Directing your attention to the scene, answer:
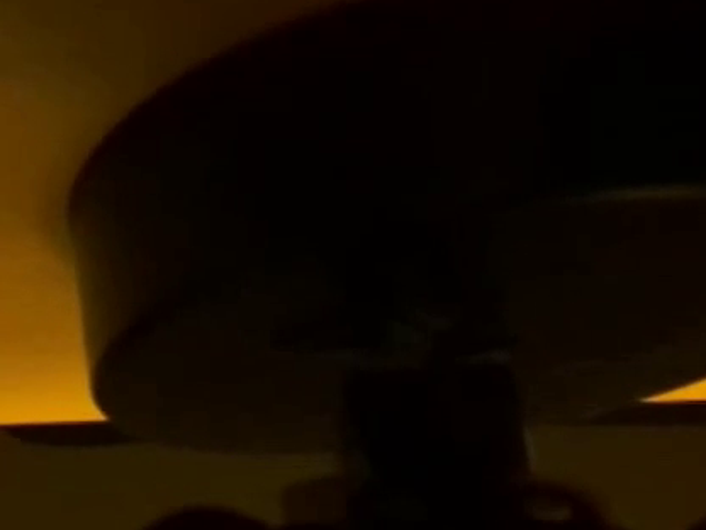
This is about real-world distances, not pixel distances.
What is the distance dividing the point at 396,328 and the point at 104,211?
0.141 feet

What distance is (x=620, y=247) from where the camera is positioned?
0.16m

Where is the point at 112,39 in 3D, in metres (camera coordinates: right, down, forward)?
(-0.029, -0.027, 0.148)

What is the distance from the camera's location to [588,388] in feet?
0.71

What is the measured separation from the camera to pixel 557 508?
5.14 inches

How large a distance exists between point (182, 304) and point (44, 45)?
0.117 ft

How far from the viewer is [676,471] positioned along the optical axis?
9.926 feet

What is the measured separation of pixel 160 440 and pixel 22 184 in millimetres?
53

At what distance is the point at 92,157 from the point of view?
17.3cm

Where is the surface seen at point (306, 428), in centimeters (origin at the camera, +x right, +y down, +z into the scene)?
(-0.8, 2.8, 21.0)

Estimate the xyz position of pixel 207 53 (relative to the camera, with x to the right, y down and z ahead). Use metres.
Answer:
(-0.018, -0.026, 0.154)

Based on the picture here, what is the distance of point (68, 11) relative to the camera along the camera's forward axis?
14.1 centimetres

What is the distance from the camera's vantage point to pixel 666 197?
0.482 ft

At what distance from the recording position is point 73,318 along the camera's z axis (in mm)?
236

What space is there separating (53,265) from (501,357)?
0.253ft

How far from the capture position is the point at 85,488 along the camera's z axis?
2336mm
